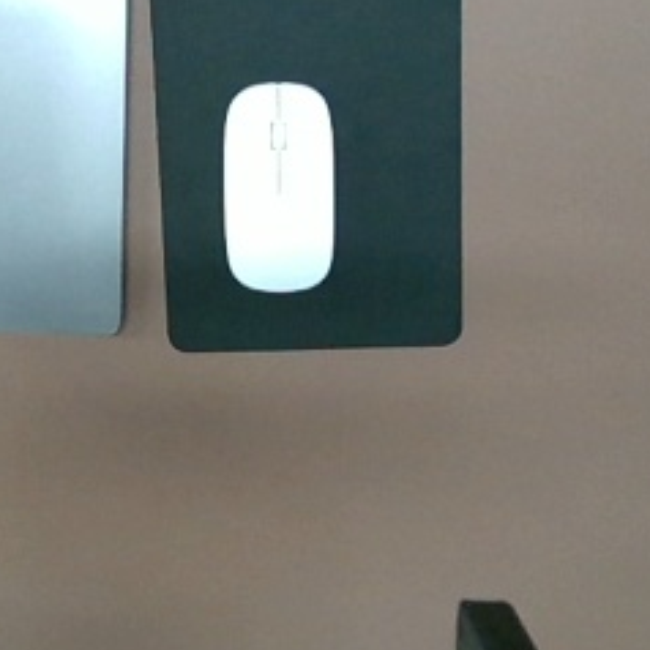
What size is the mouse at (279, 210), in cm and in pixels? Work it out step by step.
True size ≈ 11.5 cm
Endpoints: (279, 83), (279, 293)
Apparent size = 293 − 83 = 210 px
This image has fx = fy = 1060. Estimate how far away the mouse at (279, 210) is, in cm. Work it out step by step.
Distance from the camera = focal length × true size ÷ apparent size = 1060 × 11.5 ÷ 210 = 58.0 cm
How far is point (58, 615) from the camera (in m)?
0.630
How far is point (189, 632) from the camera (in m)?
0.628
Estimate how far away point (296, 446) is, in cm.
60.3
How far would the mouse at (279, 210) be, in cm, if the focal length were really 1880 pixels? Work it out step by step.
Distance from the camera = focal length × true size ÷ apparent size = 1880 × 11.5 ÷ 210 = 103.0 cm
